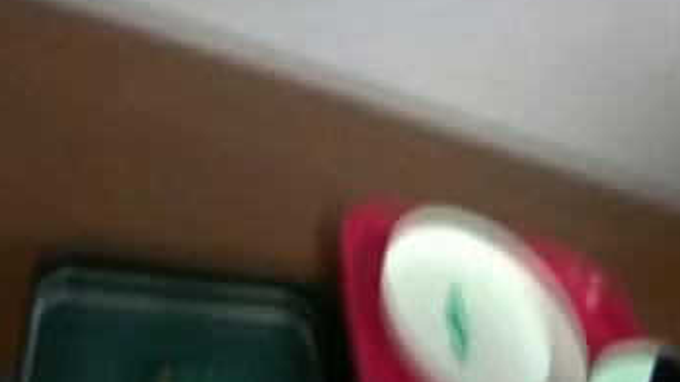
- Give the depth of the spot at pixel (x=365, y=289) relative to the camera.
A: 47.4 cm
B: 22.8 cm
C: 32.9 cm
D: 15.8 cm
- A
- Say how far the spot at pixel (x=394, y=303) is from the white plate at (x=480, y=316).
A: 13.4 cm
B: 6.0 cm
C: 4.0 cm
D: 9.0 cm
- D
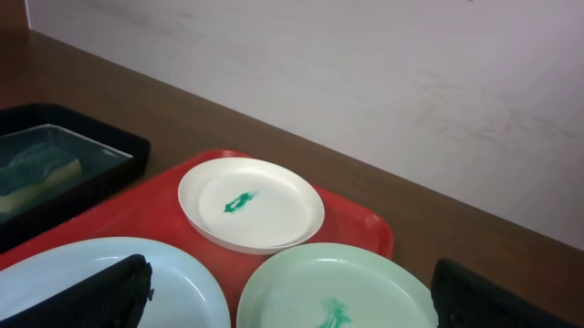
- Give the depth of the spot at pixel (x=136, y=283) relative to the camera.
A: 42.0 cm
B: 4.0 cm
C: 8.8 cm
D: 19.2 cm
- C
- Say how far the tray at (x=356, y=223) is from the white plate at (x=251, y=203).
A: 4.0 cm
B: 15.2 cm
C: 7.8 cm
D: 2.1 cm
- B
